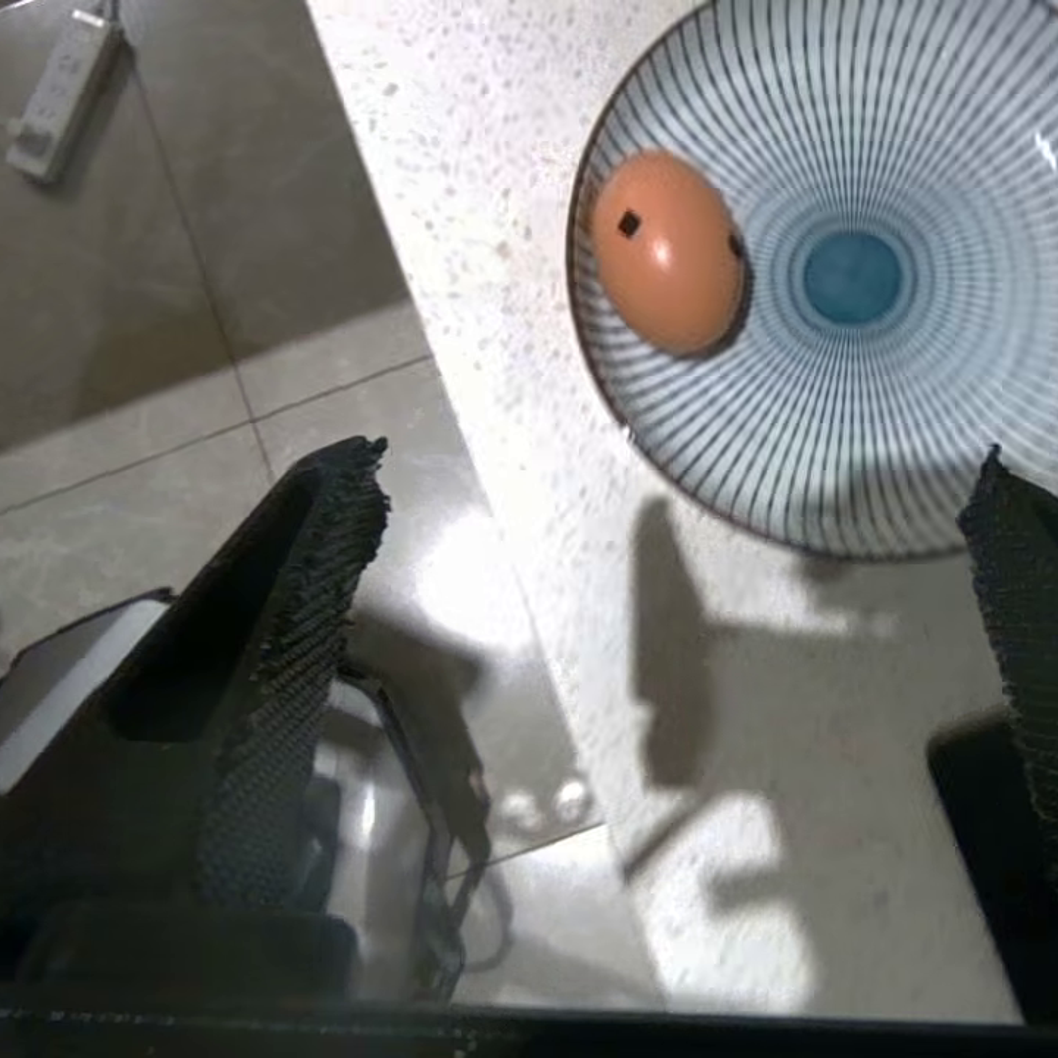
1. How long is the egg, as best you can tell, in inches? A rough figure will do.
2
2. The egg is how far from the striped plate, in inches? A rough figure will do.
5
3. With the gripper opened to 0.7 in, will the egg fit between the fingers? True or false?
false
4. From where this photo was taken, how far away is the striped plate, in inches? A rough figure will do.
11
